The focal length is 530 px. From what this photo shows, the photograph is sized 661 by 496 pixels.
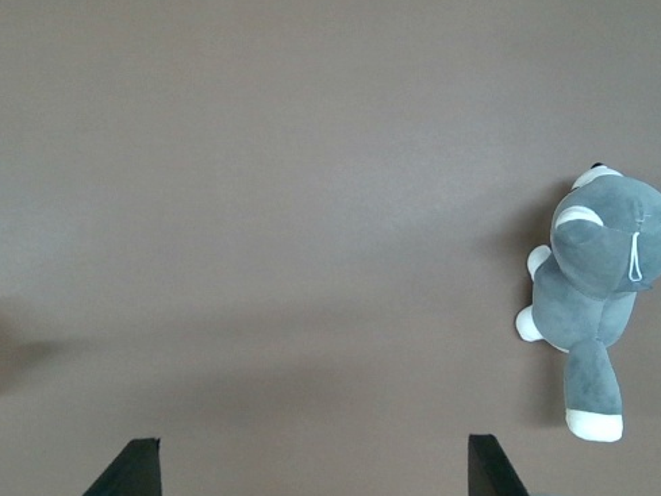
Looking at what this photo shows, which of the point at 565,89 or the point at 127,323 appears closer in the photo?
the point at 565,89

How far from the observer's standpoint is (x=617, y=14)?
58.7cm

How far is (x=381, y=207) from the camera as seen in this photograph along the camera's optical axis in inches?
24.09

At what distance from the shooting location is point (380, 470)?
62.0 centimetres

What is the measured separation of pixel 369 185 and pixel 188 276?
240 mm

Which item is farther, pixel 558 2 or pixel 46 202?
pixel 46 202

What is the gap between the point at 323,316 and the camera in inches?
24.40

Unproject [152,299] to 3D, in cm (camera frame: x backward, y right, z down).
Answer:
(-63.3, -21.3, 6.2)

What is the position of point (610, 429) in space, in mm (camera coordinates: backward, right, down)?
(-489, 270, 175)

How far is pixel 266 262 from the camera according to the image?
2.042 ft

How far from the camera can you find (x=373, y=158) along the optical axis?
611 mm

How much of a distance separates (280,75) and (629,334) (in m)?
0.509

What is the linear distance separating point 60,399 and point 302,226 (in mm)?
365

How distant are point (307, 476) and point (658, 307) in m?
0.461

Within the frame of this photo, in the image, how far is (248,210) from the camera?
622 millimetres

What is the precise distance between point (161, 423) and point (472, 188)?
0.466 m

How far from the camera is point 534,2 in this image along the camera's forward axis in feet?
1.948

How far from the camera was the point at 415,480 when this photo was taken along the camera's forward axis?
0.618 m

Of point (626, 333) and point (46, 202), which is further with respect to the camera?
point (46, 202)

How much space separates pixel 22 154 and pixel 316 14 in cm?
39.0

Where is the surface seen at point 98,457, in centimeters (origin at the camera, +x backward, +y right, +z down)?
(-64.3, -28.4, 25.7)
